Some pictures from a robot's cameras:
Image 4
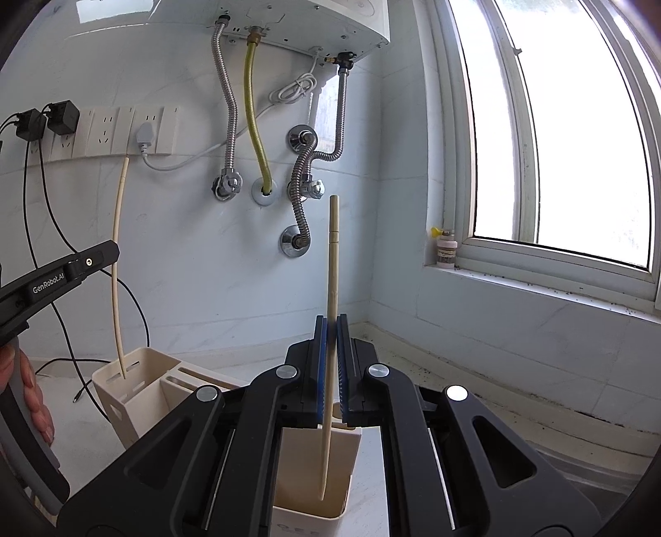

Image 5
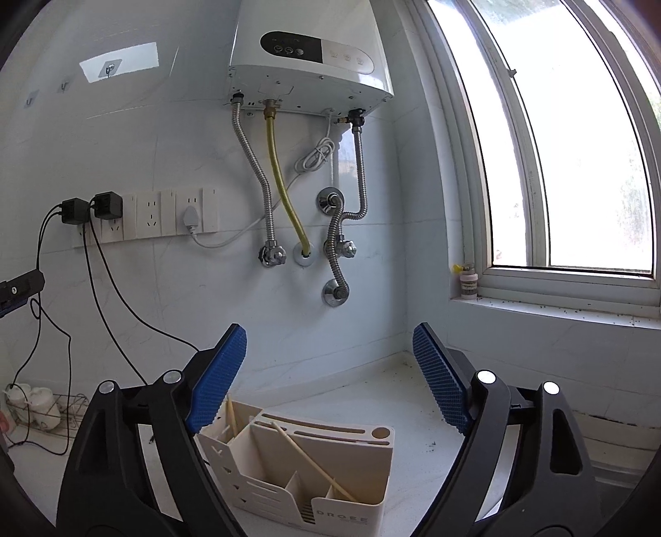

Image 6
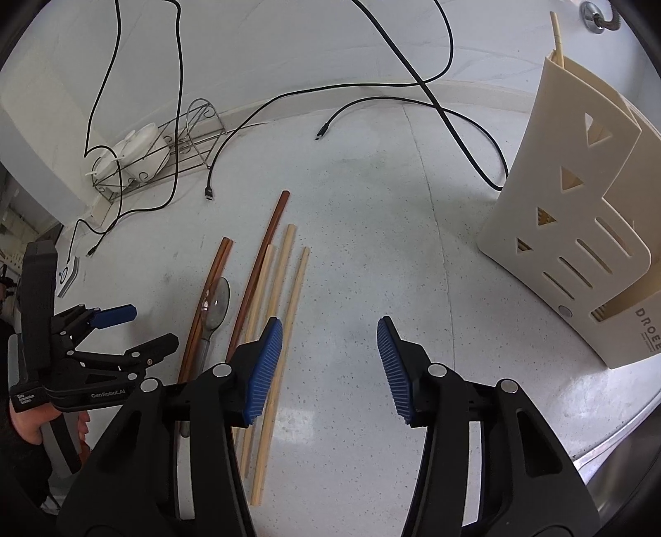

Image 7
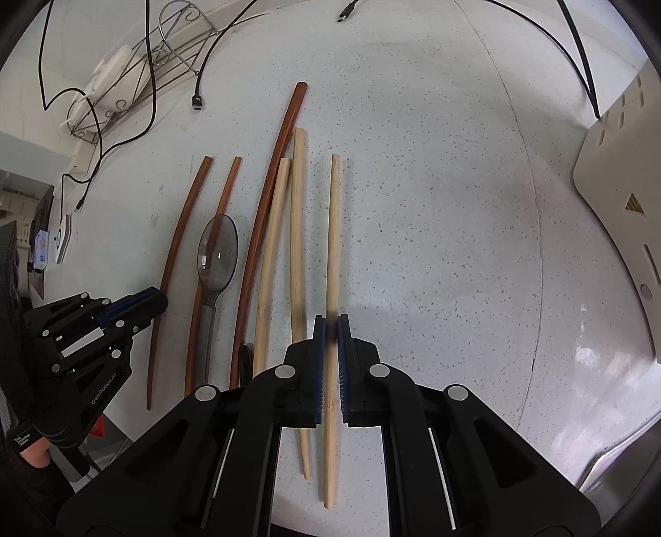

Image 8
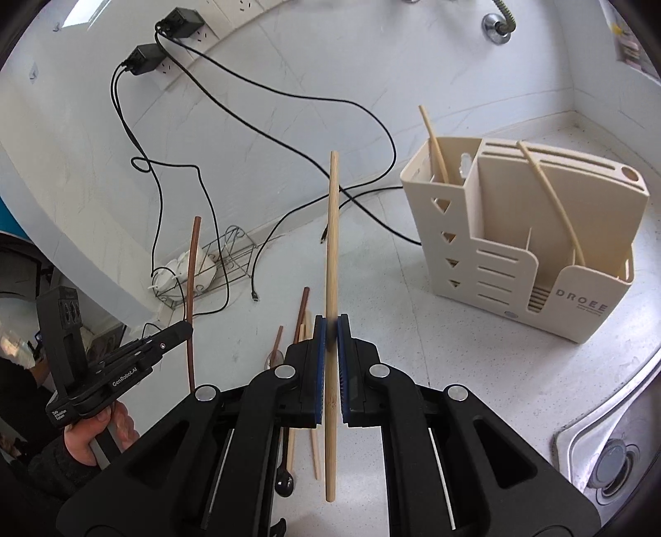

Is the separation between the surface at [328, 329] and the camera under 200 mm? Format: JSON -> {"estimate": true}
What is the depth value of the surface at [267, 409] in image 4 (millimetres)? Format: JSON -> {"estimate_mm": 61}
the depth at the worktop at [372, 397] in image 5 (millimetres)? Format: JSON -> {"estimate_mm": 523}
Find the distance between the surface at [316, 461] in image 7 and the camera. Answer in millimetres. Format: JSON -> {"estimate_mm": 131}
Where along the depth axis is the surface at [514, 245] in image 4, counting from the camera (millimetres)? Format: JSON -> {"estimate_mm": 395}
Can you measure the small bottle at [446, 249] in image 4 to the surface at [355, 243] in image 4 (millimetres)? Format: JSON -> {"estimate_mm": 209}
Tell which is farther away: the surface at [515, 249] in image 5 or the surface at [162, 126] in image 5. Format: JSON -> {"estimate": "surface at [515, 249] in image 5"}
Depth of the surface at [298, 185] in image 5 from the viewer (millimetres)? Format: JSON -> {"estimate_mm": 529}
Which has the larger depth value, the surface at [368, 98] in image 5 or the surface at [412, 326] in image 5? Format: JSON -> {"estimate": "surface at [412, 326] in image 5"}
